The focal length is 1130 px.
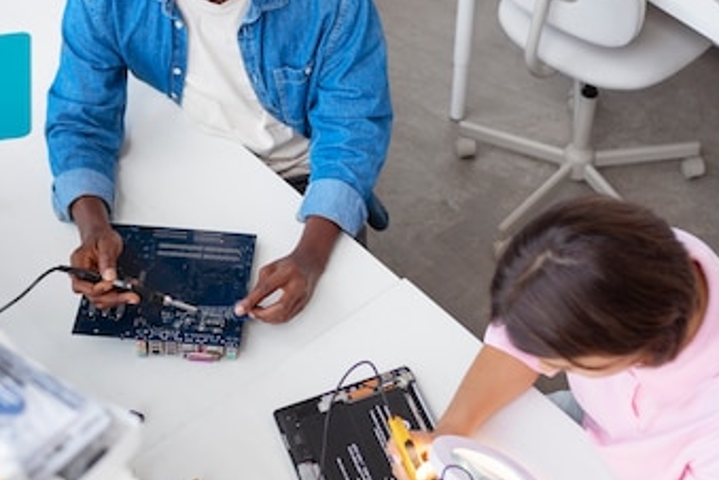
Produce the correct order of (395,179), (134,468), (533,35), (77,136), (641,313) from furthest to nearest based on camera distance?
(395,179) > (533,35) > (77,136) > (134,468) > (641,313)

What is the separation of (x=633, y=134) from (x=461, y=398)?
1.72m

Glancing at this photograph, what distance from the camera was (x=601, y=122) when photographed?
3081 mm

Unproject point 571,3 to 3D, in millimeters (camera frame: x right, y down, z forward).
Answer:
(446, -497, 2349)

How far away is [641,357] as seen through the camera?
1238 millimetres

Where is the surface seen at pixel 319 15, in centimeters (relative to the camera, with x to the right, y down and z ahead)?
(-6, -35, 175)

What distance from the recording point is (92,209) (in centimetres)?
173

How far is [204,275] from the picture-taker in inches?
66.8

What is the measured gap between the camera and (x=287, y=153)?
200 cm

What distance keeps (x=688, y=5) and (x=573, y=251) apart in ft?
4.07

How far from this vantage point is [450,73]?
322 centimetres

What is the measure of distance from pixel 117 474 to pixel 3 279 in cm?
87

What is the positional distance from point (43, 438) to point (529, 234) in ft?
1.96

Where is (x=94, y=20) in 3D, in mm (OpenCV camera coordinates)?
(-417, -345, 1771)

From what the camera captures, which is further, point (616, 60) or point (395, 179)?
point (395, 179)

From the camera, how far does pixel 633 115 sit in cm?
310

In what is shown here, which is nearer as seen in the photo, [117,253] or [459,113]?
[117,253]

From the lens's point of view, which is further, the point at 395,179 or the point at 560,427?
the point at 395,179

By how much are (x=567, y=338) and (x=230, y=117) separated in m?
0.91

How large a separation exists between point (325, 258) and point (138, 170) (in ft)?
1.22

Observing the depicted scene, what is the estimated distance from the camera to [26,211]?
70.8 inches

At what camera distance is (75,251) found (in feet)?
5.58

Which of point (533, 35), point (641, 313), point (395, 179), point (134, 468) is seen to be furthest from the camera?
point (395, 179)
